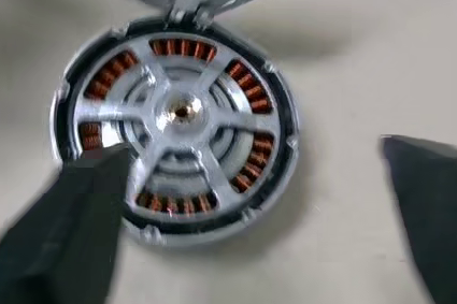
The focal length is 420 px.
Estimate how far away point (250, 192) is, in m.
0.15
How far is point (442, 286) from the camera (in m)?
0.08
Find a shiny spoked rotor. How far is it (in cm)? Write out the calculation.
Position in the image: (205, 113)
Edge pixels: (98, 39), (262, 213)
Apparent size = sqrt((262 - 98)^2 + (213 - 39)^2) = 239 px
Real size: about 8.5 cm
Distance from the camera = focal length * real size / apparent size = 420 * 8.5 / 239 = 14.9 cm
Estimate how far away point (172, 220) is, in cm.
14.2
